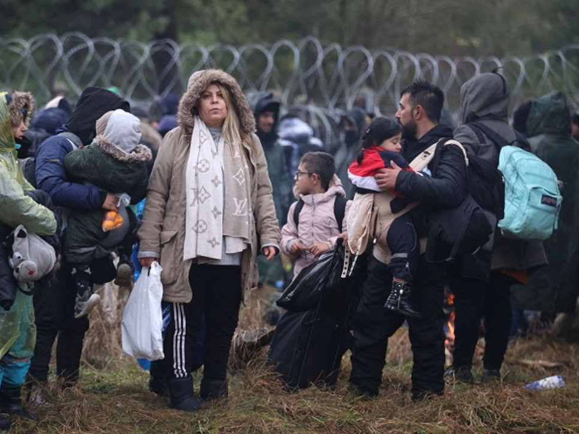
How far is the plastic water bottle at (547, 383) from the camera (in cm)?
1221.9
